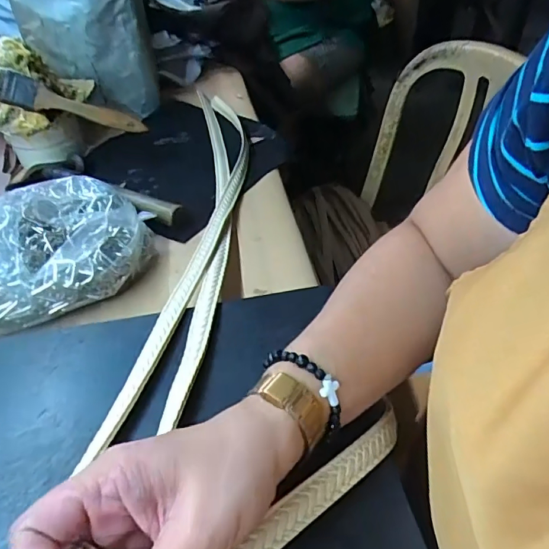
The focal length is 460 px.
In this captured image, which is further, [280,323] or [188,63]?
[188,63]

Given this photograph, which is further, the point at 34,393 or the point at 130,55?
the point at 130,55

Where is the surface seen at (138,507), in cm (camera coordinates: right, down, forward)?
(-5.8, 9.9, 20.0)

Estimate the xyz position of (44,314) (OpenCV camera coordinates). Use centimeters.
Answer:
(-19.4, 3.3, 39.1)

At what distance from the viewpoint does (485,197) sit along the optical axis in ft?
0.817

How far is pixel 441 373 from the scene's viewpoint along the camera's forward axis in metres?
0.240

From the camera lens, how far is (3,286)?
376mm

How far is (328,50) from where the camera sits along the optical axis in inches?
46.02

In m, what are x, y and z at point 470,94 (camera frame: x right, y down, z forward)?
(0.356, -0.329, 0.837)

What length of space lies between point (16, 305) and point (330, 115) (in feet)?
3.568

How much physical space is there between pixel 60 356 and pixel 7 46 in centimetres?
39.7

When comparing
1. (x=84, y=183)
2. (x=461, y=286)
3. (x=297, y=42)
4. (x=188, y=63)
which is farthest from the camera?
(x=297, y=42)

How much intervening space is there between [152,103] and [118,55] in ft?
0.253

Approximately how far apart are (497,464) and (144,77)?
65.0cm

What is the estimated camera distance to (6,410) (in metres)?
0.326

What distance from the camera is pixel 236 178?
54.2cm

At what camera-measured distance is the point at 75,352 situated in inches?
13.91

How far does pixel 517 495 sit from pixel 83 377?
281mm

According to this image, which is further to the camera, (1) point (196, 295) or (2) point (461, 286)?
(1) point (196, 295)

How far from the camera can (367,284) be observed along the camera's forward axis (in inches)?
12.24

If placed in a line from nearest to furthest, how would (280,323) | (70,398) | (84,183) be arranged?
1. (70,398)
2. (280,323)
3. (84,183)

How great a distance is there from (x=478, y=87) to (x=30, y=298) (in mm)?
799

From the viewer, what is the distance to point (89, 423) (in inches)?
12.37
